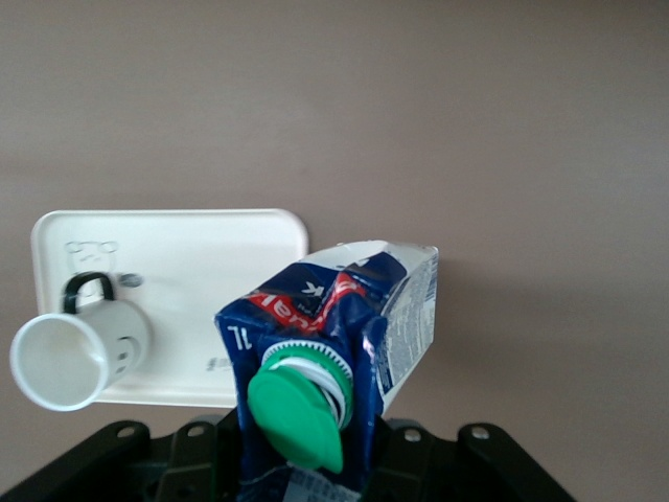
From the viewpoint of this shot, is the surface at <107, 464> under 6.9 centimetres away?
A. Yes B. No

B. No

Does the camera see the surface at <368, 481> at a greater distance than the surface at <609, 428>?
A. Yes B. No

B. No

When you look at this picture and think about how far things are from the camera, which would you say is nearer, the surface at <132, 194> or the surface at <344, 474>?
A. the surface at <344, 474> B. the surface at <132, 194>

A. the surface at <344, 474>

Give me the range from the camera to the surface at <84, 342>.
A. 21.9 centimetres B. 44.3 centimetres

B. 44.3 centimetres

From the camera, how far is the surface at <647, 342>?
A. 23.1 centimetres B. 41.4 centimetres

B. 41.4 centimetres

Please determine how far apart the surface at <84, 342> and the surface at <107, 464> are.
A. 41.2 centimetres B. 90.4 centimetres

A. 41.2 centimetres

